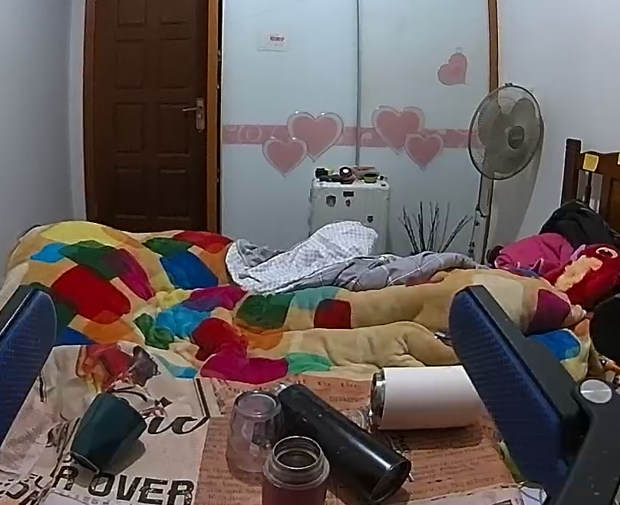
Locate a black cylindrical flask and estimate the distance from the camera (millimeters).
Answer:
[344, 441], 509 millimeters

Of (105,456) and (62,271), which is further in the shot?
(62,271)

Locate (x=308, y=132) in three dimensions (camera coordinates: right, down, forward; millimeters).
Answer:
(-2, -616, 2386)

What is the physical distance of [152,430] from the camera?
0.581 meters

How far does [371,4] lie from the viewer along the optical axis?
7.265ft

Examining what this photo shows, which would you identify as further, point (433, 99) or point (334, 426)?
point (433, 99)

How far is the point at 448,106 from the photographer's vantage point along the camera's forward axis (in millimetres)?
2409

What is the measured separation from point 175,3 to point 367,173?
1.708 meters

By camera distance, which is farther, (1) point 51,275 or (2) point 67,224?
(2) point 67,224

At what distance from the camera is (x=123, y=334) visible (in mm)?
886

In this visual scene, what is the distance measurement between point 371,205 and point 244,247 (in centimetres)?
94.2

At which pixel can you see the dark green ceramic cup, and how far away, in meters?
(106,432), 0.491 meters

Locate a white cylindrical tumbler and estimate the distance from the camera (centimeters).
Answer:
[425,397], 56.8 centimeters

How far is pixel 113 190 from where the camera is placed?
297.3 centimetres

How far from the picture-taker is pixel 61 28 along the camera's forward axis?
7.967ft

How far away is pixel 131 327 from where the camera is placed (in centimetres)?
93.1

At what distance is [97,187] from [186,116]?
0.799m

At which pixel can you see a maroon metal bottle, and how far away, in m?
[291, 491], 0.384 m

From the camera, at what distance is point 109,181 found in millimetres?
2953

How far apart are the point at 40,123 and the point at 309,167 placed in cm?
157.3

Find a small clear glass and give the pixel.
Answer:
[253, 429]

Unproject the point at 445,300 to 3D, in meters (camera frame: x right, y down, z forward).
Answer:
(0.286, 0.108, 0.973)
